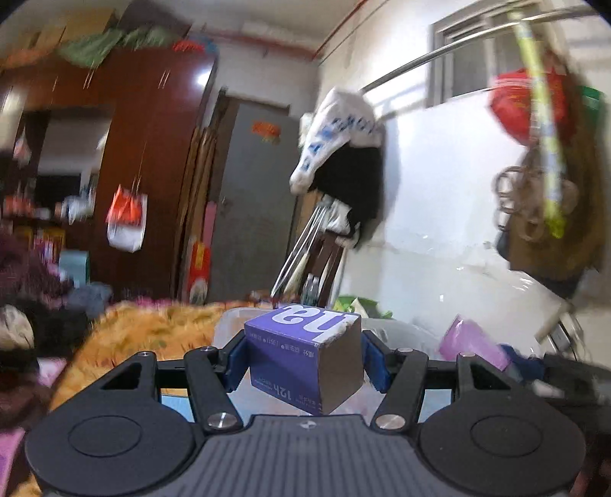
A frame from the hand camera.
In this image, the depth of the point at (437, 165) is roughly 40 inches.
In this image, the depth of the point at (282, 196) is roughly 107 inches.
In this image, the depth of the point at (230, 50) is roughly 91 inches.
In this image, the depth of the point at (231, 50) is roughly 91 inches.
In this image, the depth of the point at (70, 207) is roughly 71 inches.
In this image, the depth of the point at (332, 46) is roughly 86 inches.
